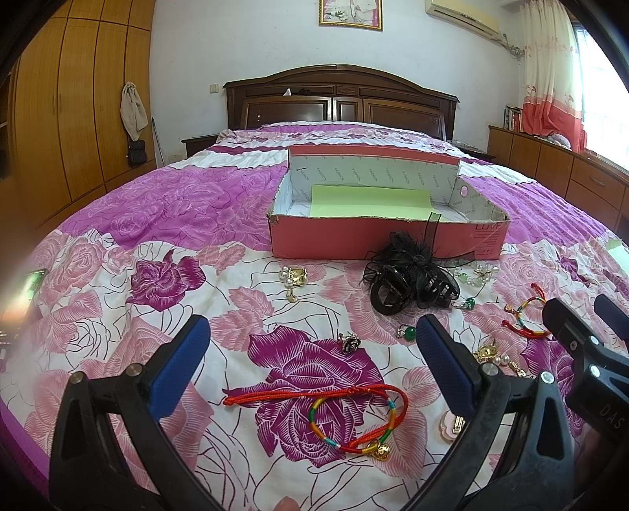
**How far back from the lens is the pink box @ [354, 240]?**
It's roughly 21.9cm from the lens.

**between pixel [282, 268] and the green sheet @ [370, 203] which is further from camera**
The green sheet @ [370, 203] is further.

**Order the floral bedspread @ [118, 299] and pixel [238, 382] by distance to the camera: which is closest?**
pixel [238, 382]

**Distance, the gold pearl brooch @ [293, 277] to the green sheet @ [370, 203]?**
Around 20.0cm, point to point.

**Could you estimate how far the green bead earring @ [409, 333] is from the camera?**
About 15.4cm from the camera.

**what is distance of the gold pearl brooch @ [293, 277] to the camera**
I'd say 20.8cm.

